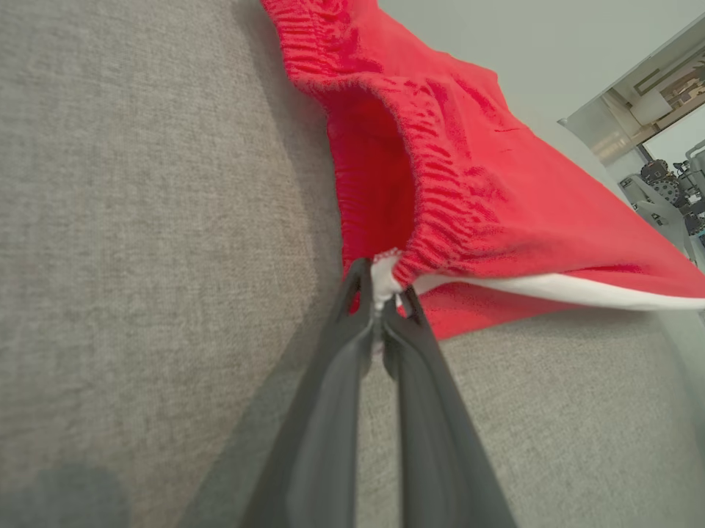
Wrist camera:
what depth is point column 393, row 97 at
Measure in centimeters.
12.0 cm
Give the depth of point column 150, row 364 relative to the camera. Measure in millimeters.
76 mm
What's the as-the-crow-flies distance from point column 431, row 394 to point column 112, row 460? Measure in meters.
0.060 m
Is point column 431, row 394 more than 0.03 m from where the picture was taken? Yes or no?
Yes
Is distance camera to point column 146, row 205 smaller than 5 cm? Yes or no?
No
